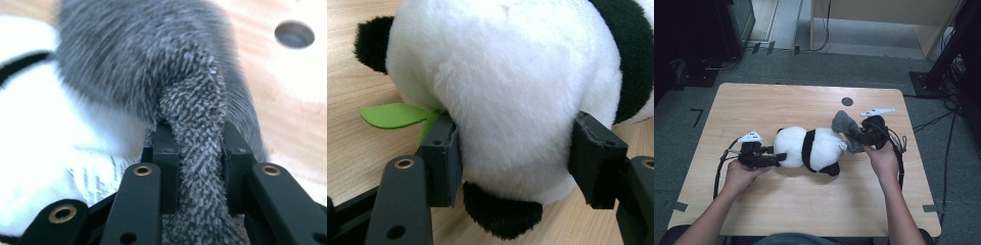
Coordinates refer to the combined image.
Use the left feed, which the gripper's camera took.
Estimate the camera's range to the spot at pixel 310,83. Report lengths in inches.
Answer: 10 in.
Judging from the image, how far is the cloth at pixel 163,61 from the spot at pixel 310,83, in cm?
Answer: 23 cm.
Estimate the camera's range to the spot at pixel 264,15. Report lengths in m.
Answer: 0.30 m.
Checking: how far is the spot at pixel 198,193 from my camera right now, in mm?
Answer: 74 mm.
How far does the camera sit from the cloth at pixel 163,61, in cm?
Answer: 9 cm.
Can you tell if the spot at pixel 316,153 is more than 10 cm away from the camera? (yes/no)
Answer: Yes.
